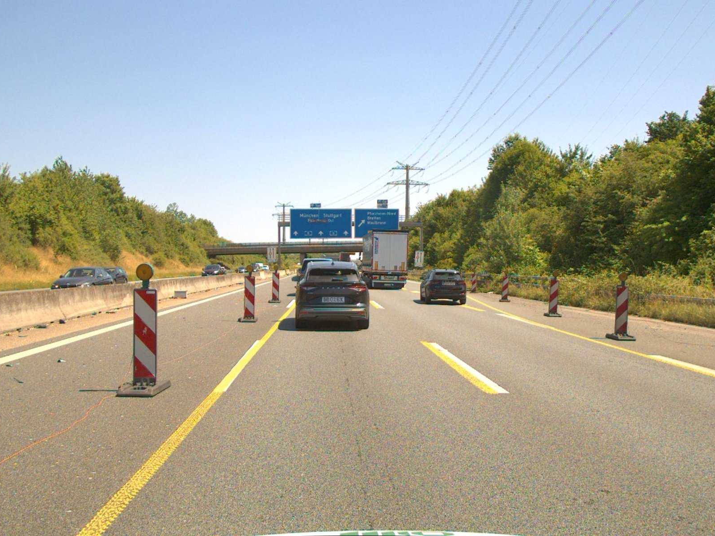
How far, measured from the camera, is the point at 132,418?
7.15m

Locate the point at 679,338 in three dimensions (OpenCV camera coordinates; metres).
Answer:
(7.48, 1.56, 16.74)

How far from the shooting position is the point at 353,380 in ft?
31.9

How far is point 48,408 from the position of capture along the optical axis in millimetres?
7645

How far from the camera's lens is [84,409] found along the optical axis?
766cm

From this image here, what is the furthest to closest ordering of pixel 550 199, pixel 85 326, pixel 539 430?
pixel 550 199, pixel 85 326, pixel 539 430

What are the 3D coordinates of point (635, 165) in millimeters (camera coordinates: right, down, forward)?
(15396, -5437, 39935)

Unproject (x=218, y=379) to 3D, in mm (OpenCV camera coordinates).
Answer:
(-1778, 1366, 9237)

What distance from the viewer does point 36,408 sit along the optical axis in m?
7.61

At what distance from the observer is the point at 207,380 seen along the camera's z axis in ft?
30.3

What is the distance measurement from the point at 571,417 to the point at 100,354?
8052 millimetres

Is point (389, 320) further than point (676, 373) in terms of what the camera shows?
Yes

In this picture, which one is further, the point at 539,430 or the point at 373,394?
the point at 373,394

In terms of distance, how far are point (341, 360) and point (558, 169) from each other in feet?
174

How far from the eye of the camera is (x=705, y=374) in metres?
11.0

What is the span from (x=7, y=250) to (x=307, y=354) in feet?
204

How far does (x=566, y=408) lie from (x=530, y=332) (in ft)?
33.5

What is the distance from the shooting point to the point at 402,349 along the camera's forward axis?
13527 mm

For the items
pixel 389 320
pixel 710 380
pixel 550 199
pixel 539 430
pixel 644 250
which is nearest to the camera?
pixel 539 430

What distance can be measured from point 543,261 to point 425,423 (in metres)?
40.8

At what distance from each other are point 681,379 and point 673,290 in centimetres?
1644

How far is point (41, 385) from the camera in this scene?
898 centimetres

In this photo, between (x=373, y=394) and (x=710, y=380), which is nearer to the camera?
(x=373, y=394)
